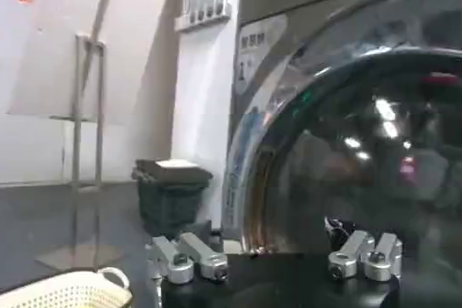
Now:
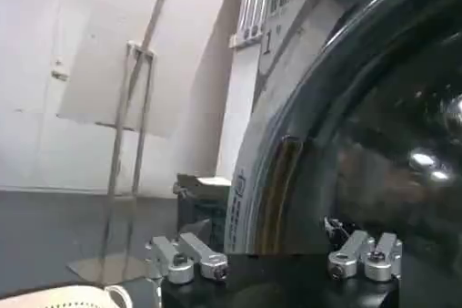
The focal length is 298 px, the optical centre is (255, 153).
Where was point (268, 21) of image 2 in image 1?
[240, 55]
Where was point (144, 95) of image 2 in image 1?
[97, 86]
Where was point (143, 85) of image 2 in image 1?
[95, 76]
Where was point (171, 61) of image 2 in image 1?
[122, 50]
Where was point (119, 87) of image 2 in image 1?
[72, 79]
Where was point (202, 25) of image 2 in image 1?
[150, 12]
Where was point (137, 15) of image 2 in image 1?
[84, 5]
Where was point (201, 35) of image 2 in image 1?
[149, 23]
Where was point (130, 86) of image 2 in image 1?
[83, 78]
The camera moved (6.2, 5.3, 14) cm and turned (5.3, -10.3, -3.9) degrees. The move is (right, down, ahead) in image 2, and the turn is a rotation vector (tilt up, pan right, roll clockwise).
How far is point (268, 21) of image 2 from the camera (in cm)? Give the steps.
In image 1: (240, 55)
Lens distortion: small
Corrected for the turn = (240, 55) rotated by (-5.3, 10.3, 3.9) degrees = (299, 85)
Parallax in y = 85 - 21 = 64 px
Pixels from centre = 85 - 153 = -68 px
Depth = (focal length * move down - pixels from centre * move ahead) / parallax = (298 * 5.3 - (-68) * 14) / 64 = (1579.4 - (-952)) / 64 = 2531.4 / 64 = 39.6 cm
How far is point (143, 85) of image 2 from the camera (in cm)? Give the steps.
In image 1: (95, 76)
Lens distortion: small
Corrected for the turn = (95, 76) rotated by (-5.3, 10.3, 3.9) degrees = (165, 101)
Parallax in x = 165 - 143 = 22 px
Pixels from centre = 165 - 255 = -90 px
Depth = (focal length * move right - pixels from centre * move ahead) / parallax = (298 * 6.2 - (-90) * 14) / 22 = (1847.6 - (-1260)) / 22 = 3107.6 / 22 = 141.3 cm
